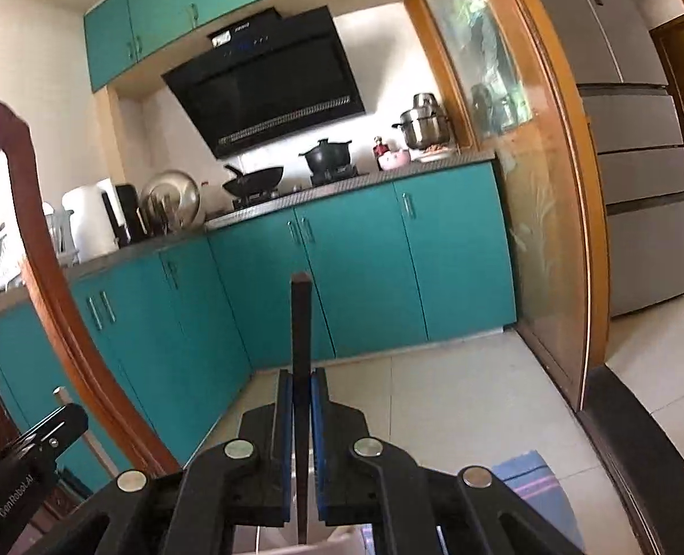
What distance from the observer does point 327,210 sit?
1410mm

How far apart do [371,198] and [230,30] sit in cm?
118.1

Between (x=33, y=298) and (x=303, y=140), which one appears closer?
(x=33, y=298)

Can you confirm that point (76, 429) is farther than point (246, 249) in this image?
No

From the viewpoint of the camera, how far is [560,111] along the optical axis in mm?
669

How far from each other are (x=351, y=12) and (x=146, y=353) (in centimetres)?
202.1

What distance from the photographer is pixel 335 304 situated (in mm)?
1510

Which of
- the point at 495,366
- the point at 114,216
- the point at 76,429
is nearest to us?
the point at 76,429

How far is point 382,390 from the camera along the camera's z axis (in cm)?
131.4

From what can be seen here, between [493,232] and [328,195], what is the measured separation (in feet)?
2.282

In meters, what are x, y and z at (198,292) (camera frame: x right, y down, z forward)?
(-0.570, 0.059, 1.330)

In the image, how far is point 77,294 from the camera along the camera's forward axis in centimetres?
73.7

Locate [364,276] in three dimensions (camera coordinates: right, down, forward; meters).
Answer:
(0.093, -0.005, 1.465)

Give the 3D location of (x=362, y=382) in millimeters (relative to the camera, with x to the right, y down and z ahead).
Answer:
(90, 429, 1410)

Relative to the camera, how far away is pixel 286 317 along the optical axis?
154.4cm

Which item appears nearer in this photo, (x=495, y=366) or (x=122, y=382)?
(x=122, y=382)

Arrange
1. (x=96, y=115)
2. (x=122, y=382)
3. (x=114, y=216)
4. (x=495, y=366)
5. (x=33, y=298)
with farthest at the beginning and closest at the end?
(x=96, y=115)
(x=495, y=366)
(x=114, y=216)
(x=122, y=382)
(x=33, y=298)

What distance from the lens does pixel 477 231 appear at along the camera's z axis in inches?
53.88

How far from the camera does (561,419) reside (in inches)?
34.21

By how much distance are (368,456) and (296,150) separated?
1894mm

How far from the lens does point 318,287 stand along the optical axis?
1495 mm

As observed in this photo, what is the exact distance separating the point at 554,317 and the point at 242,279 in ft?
4.168

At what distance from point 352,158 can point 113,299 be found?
1.348 metres
